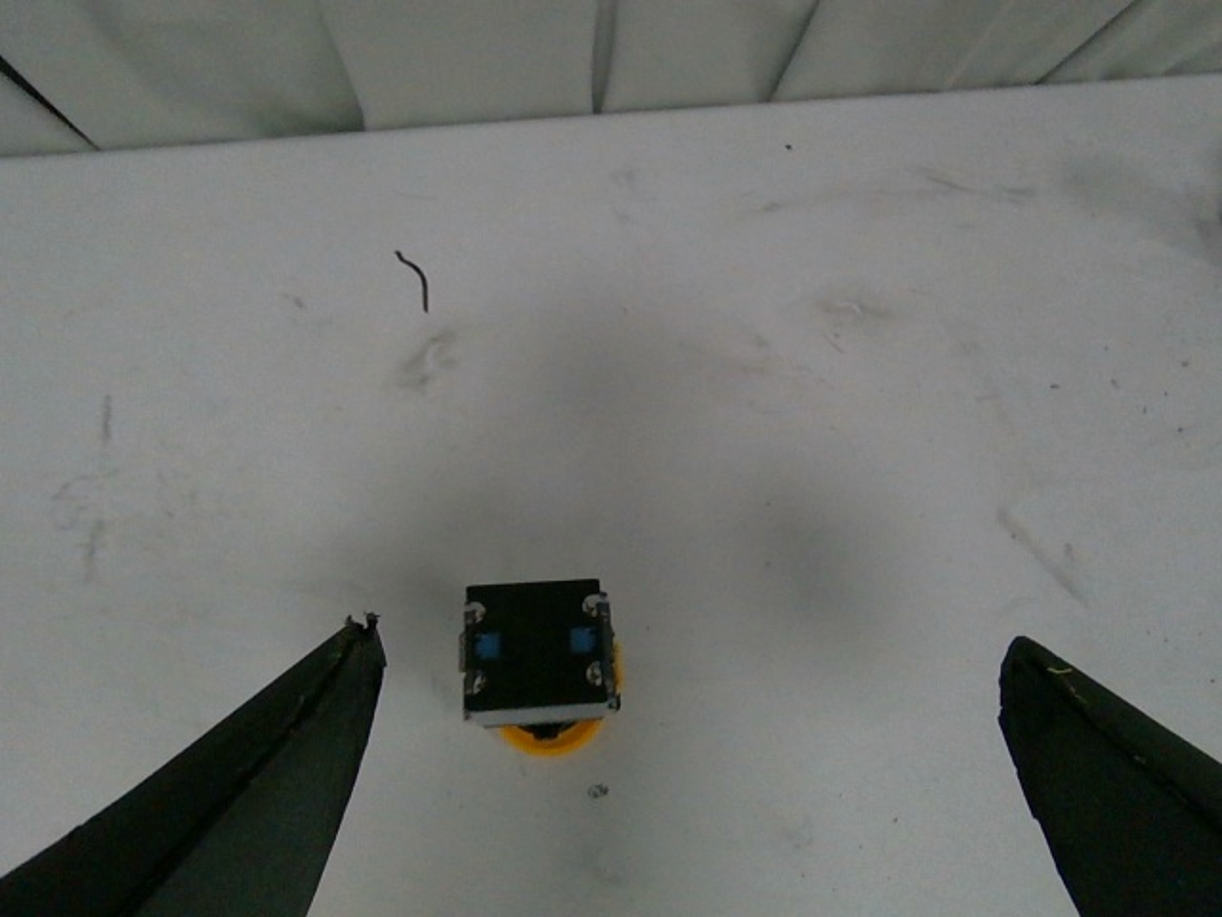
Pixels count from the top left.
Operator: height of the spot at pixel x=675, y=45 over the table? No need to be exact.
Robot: 0.04 m
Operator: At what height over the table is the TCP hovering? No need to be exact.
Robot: 0.15 m
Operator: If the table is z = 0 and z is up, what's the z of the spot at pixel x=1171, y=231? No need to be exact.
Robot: 0.00 m
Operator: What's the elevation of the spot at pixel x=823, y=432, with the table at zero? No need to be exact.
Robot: 0.00 m
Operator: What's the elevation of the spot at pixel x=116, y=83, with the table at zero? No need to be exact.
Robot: 0.04 m
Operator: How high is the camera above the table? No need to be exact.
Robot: 0.25 m
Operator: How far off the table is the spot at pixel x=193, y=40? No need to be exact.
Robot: 0.06 m
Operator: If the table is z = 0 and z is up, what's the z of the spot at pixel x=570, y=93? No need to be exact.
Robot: 0.02 m
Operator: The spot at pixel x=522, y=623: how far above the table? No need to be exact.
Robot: 0.08 m
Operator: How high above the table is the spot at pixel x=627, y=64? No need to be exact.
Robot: 0.03 m
